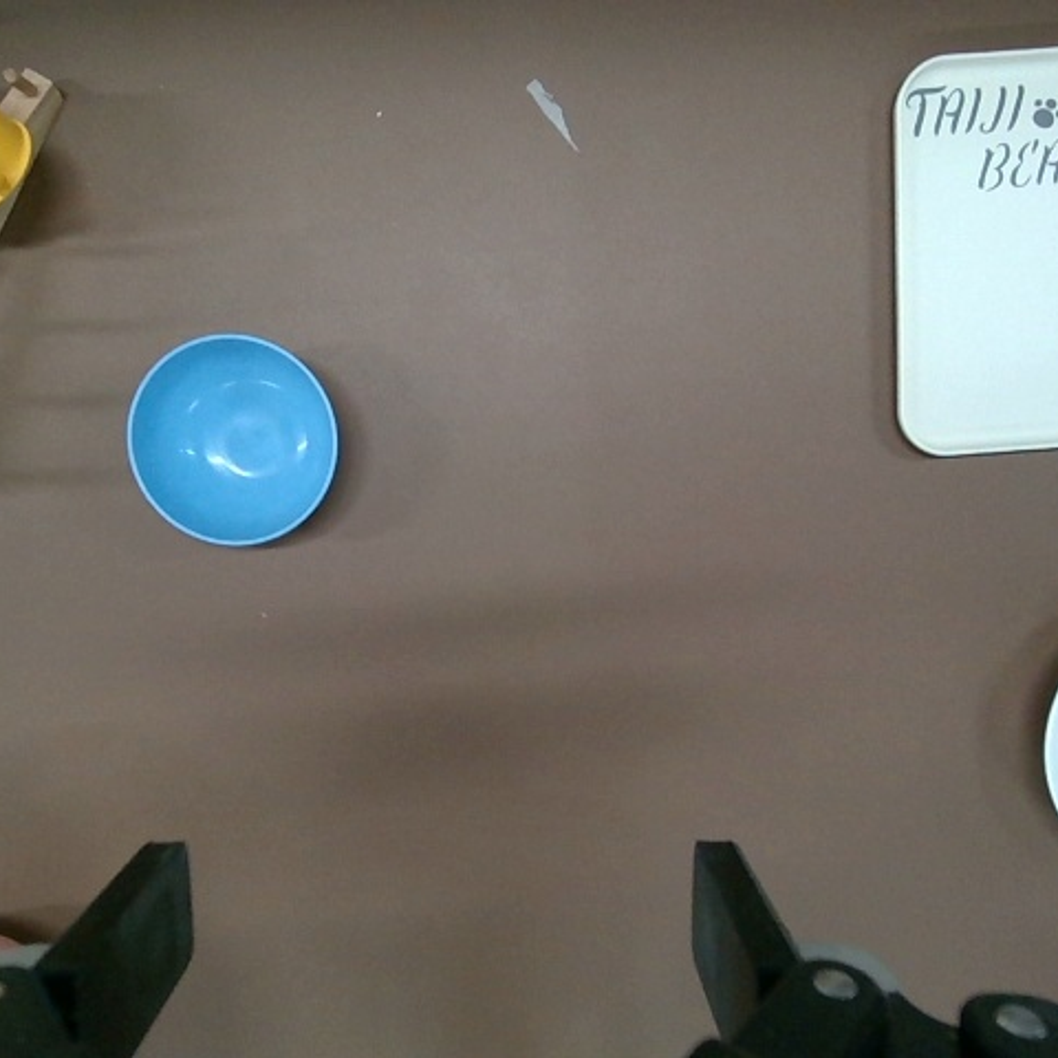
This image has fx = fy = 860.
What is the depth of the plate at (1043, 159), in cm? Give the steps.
Physical size ≈ 26.4 cm
Opposite edges: (1044, 49), (1049, 446)
Size in pixels = √((1049 − 1044)² + (446 − 49)²) = 397 px
Distance from the camera = focal length × physical size / size in pixels = 860 × 26.4 / 397 = 57.2 cm
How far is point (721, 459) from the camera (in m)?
0.60
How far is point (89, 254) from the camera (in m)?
0.58
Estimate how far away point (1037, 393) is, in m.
0.59
